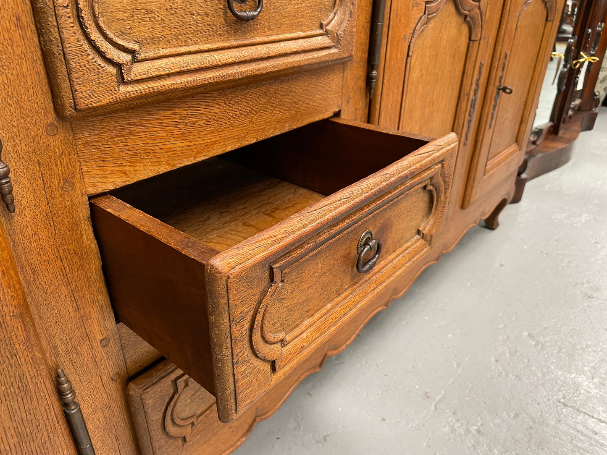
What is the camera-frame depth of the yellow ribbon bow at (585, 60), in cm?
234.6
